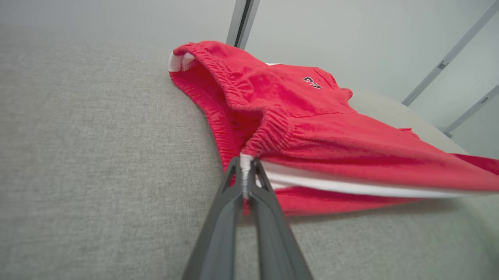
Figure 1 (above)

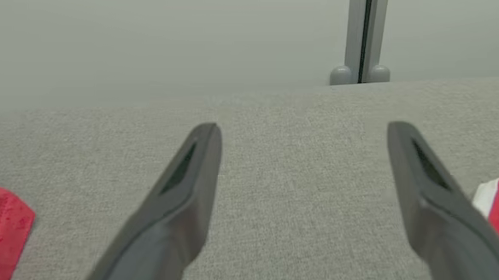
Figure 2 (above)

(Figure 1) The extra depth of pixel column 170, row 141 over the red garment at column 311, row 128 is 2.2 centimeters.
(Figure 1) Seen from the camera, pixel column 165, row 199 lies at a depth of 12.0 centimeters.
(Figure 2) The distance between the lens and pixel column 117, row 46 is 71.7 centimeters.
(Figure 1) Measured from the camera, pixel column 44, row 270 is 8.0 centimeters away.
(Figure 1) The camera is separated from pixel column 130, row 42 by 26.2 centimeters.
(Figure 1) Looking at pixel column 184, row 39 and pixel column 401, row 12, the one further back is pixel column 401, row 12.
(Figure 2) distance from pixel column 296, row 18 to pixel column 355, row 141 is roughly 42.8 centimeters
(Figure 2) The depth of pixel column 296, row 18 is 70.0 centimeters.
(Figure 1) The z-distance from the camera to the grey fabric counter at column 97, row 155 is 12.4 centimeters.
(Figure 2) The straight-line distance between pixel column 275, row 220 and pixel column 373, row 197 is 6.7 centimeters.
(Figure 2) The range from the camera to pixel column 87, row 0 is 67.2 centimeters.
